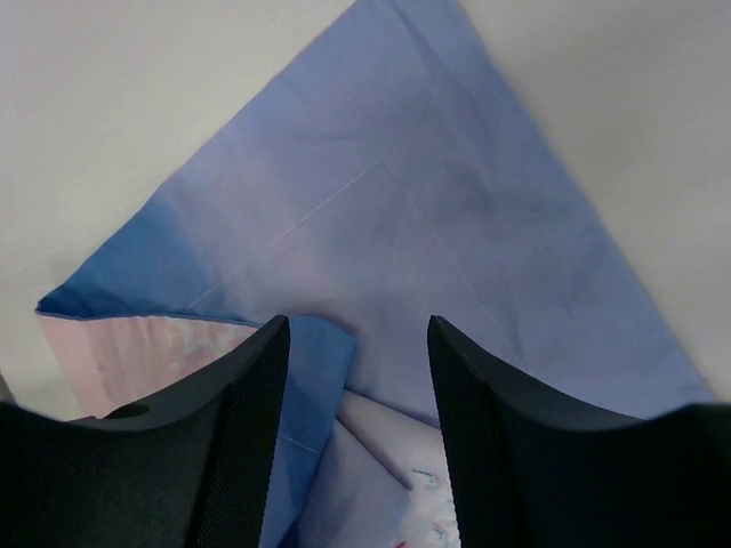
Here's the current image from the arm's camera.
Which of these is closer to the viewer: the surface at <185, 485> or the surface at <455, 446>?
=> surface at <185, 485>
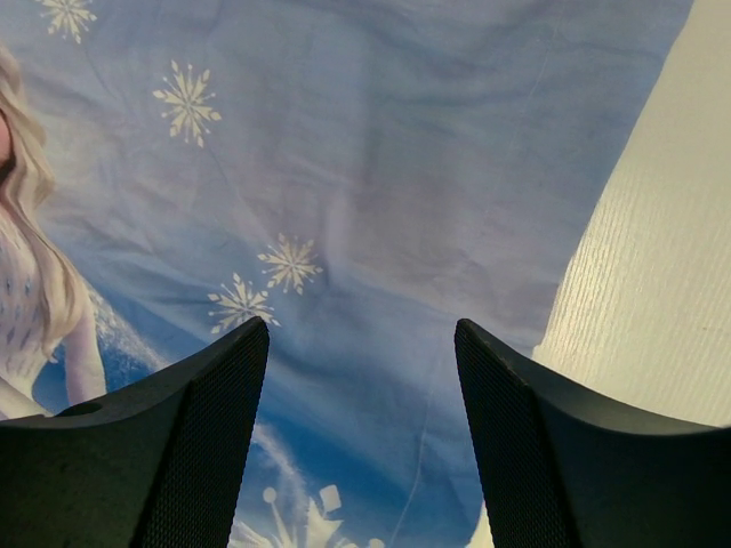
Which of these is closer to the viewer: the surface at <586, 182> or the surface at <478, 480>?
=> surface at <586, 182>
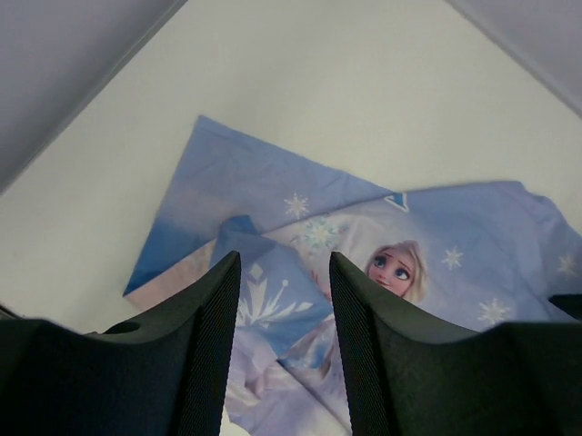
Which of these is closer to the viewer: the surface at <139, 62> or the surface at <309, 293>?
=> surface at <309, 293>
